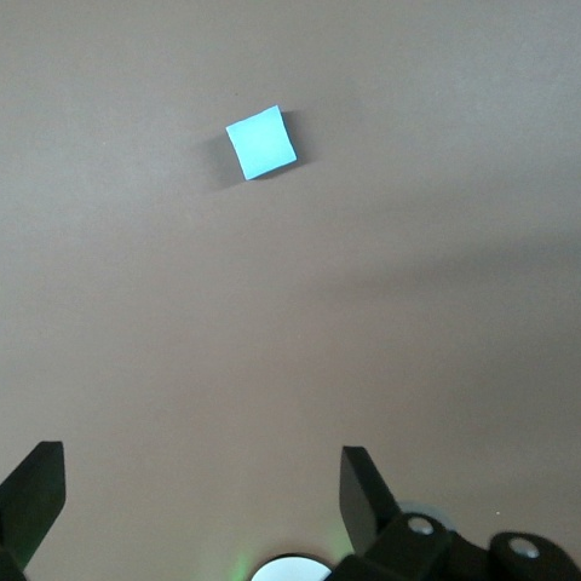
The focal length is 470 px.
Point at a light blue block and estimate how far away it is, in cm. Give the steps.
Position in the image: (259, 136)
Edge pixels: (251, 116), (273, 170)
Span in pixels = √((273 - 251)² + (170 - 116)²) = 58 px
True span ≈ 6.2 cm
Distance from the camera = focal length × true span / span in pixels = 470 × 6.2 / 58 = 50.2 cm
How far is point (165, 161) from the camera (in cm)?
58.0
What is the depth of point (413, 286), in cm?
59.0
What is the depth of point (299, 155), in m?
0.565
